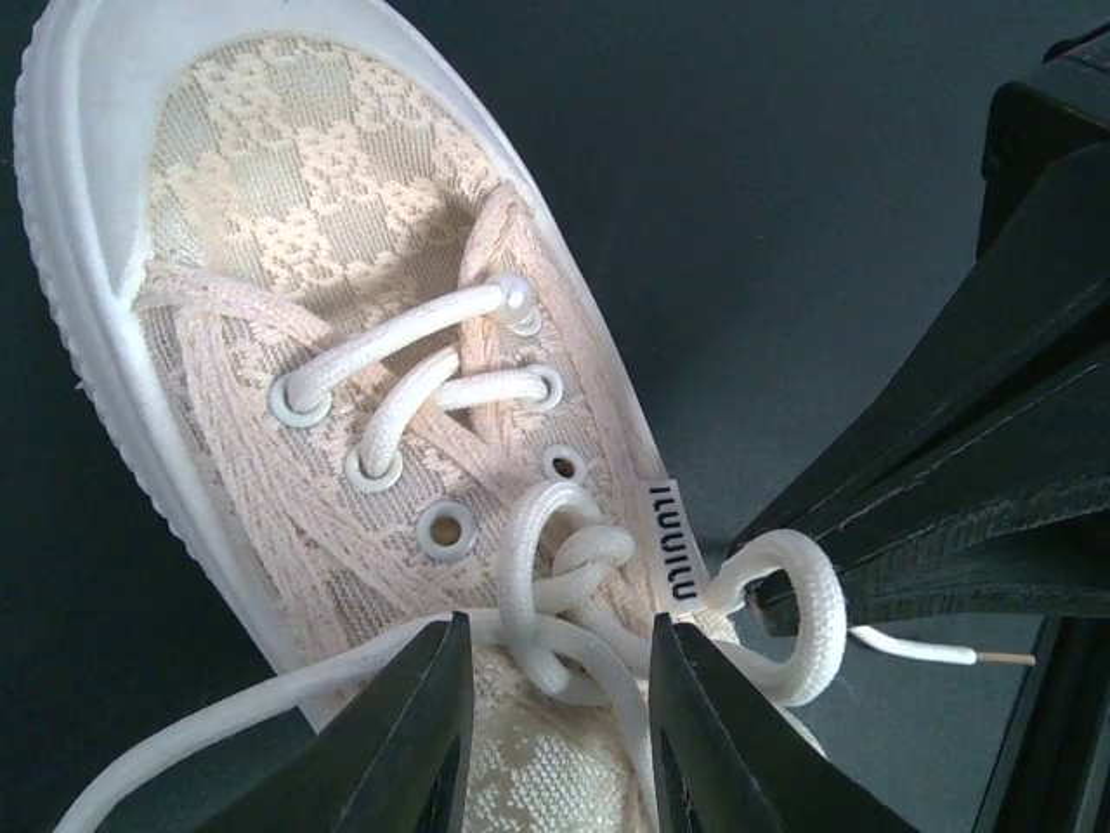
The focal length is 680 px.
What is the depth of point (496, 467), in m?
0.114
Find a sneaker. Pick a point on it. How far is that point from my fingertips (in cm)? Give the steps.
Where the fingertips would meet: at (560, 657), depth ≈ 9.6 cm
Sneaker: at (349, 365), depth ≈ 10.7 cm
Ahead = object depth - fingertip depth = 10.7 - 9.6 = 1.1 cm
Right of the fingertips ≈ -3.3 cm
Down from the fingertips ≈ -4.2 cm
Distance = sqrt(ahead^2 + right^2 + down^2) = sqrt(1.1^2 + (-3.3)^2 + (-4.2)^2) = 5.5 cm
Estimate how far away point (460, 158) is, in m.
0.131
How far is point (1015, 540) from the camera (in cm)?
10.9
